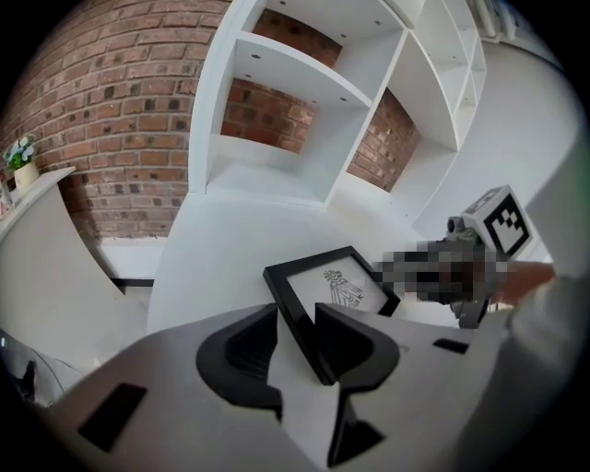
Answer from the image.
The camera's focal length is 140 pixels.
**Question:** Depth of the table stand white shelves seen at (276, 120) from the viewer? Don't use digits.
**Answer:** sixteen inches

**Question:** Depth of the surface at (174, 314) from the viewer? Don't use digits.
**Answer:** three inches

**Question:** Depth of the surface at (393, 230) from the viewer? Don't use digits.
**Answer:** seventeen inches

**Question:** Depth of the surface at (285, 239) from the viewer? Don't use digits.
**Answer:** eight inches

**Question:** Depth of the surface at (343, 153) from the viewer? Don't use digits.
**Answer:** eleven inches

